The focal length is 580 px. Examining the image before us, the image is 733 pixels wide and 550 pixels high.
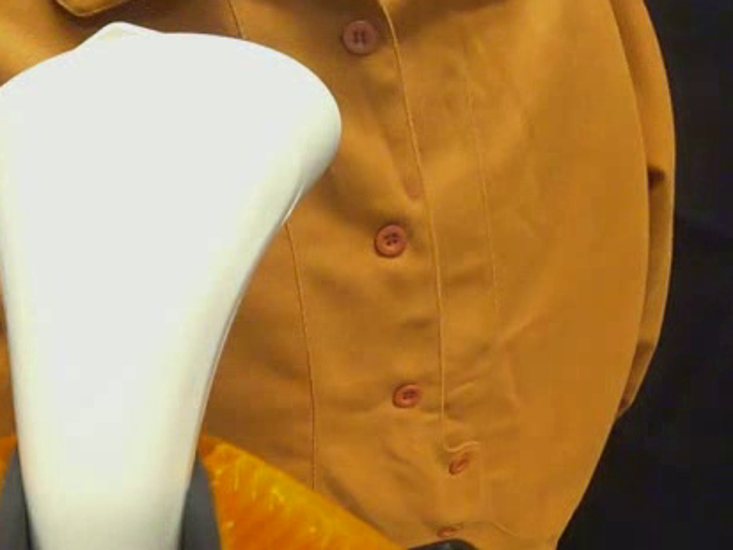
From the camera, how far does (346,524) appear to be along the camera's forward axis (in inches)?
4.15

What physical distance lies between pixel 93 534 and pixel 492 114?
0.787 feet

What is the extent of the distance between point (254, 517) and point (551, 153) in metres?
0.23

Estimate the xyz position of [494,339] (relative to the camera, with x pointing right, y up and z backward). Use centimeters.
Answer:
(6.8, -3.8, -29.7)

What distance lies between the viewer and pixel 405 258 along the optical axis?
26.5 centimetres

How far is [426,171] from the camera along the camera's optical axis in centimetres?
25.4

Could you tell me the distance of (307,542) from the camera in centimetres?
9.8

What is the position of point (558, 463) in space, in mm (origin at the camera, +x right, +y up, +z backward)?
(135, -135, -339)

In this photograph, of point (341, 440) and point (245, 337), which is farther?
point (341, 440)

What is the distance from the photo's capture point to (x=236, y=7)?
198 mm

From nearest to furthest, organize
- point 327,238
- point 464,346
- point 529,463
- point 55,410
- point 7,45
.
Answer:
1. point 55,410
2. point 7,45
3. point 327,238
4. point 464,346
5. point 529,463

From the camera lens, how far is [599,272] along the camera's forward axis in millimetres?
305

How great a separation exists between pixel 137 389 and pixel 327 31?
0.18 metres

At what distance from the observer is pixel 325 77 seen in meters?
0.22

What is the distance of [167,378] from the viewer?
0.11 meters

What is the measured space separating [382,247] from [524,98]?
105mm

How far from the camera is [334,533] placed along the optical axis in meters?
0.10

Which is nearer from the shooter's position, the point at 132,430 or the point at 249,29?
the point at 132,430

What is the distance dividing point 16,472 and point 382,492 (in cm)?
24.1

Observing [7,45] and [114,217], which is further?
[7,45]

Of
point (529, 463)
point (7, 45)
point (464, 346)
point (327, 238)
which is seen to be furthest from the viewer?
point (529, 463)

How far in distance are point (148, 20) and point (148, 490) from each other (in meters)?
0.19

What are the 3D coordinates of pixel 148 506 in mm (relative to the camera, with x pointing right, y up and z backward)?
(-39, -56, -106)
